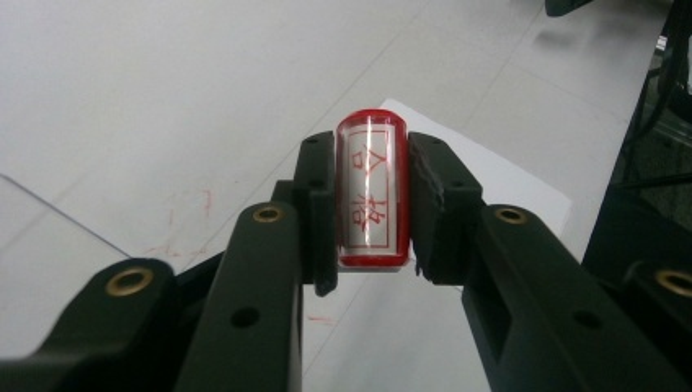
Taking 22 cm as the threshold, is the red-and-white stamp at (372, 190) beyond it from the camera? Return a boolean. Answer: False
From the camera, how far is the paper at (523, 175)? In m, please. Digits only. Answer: 0.252
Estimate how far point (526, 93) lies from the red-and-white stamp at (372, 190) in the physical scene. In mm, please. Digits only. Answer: 248
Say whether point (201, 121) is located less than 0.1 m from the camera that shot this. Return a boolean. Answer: False
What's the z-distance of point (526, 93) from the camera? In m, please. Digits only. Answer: 0.290
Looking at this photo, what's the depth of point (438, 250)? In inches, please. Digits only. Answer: 3.4
